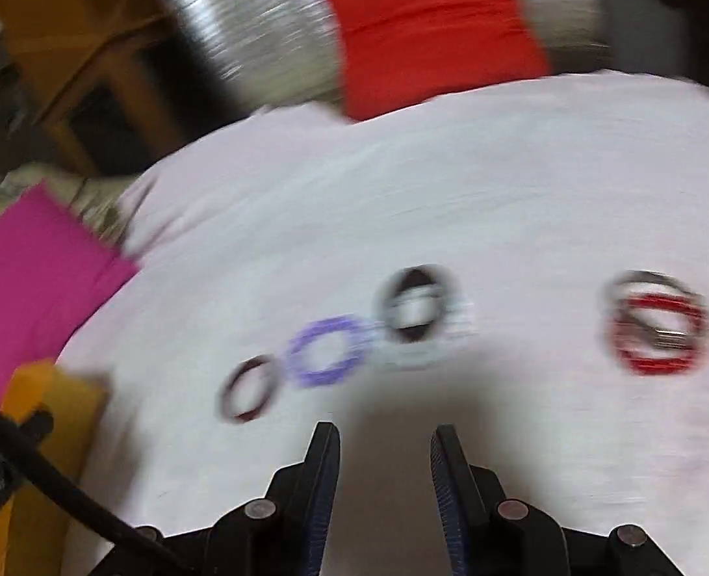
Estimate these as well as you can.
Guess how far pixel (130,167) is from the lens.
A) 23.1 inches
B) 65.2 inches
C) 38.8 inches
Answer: C) 38.8 inches
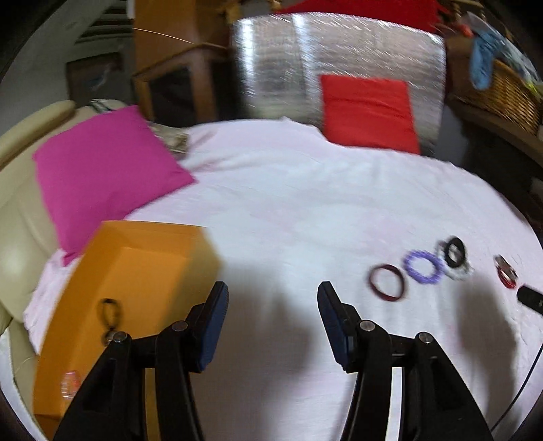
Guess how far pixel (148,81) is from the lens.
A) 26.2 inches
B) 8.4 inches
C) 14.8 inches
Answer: A) 26.2 inches
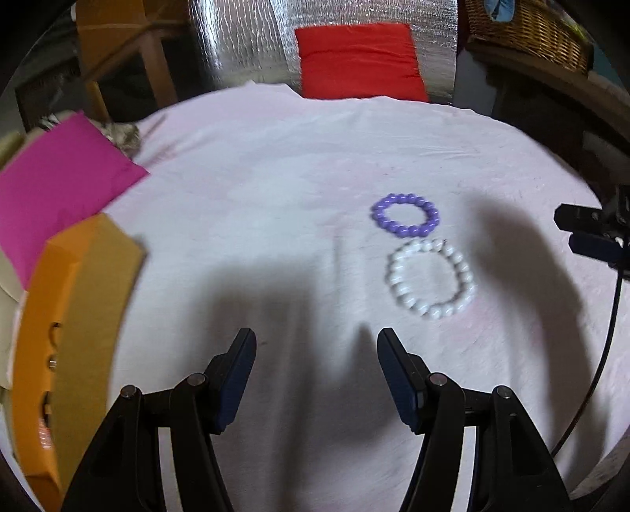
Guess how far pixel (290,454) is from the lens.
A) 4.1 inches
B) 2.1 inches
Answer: A) 4.1 inches
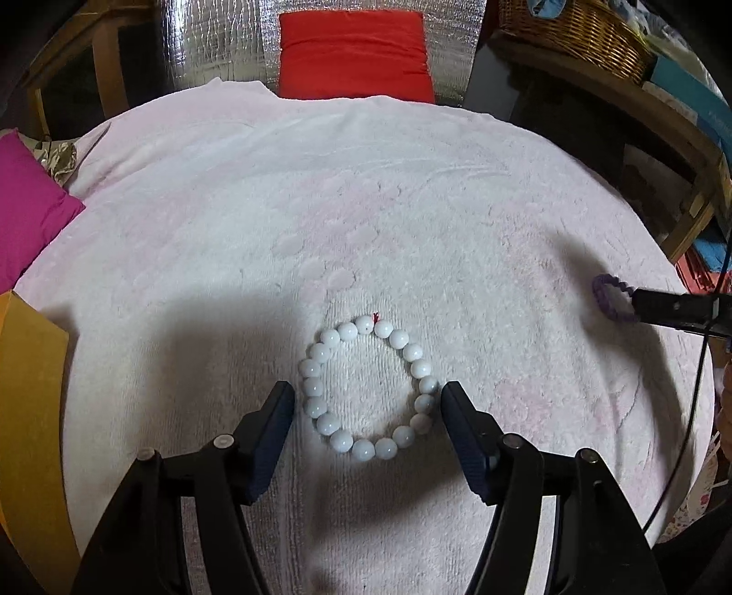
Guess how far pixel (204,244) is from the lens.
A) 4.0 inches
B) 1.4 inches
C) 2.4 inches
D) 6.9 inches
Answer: D) 6.9 inches
